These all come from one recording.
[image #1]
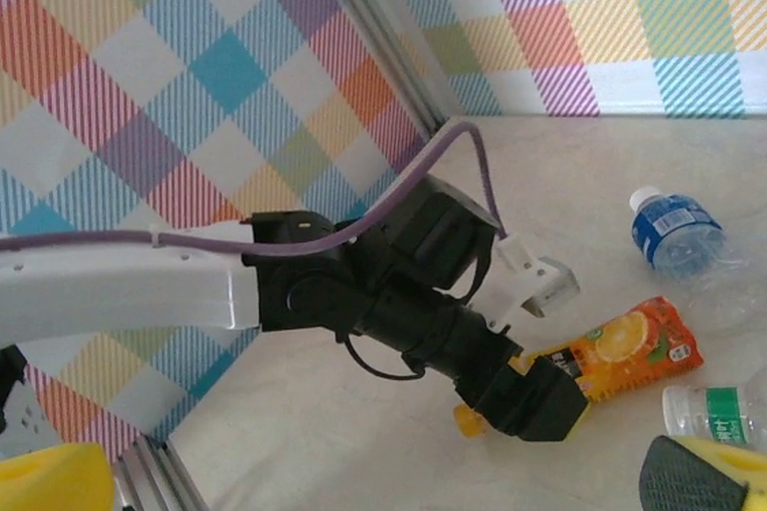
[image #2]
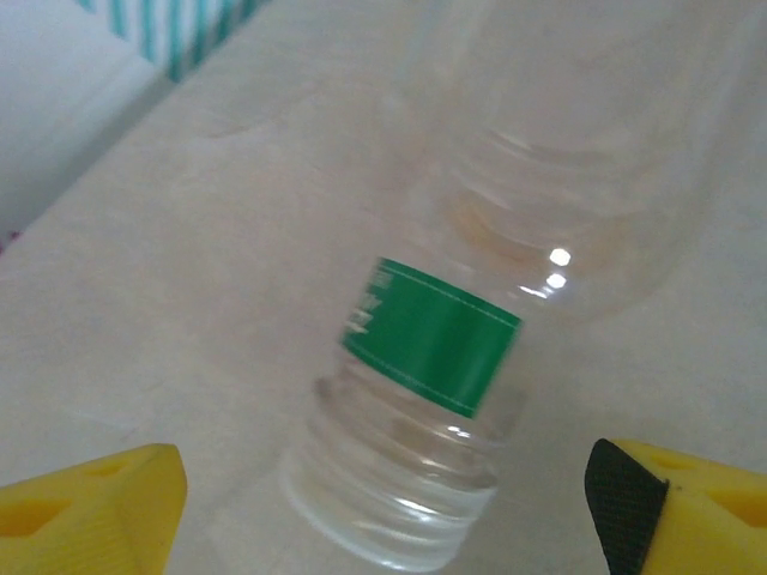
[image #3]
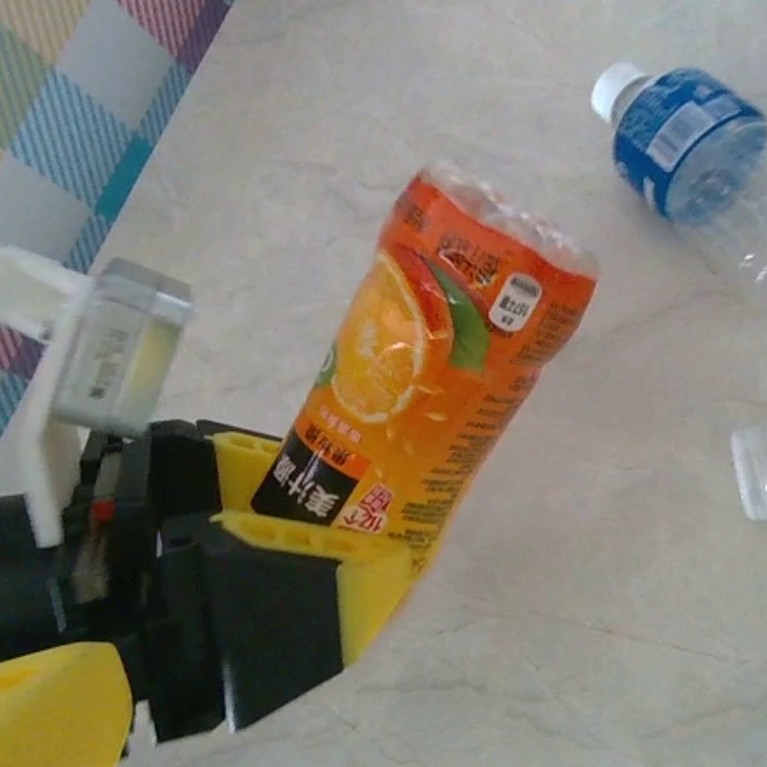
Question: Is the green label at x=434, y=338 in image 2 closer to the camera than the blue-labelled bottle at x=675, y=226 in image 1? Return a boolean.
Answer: true

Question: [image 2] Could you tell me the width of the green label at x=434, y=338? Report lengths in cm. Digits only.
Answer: 1.8

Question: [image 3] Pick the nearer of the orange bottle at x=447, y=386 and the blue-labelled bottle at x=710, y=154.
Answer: orange bottle

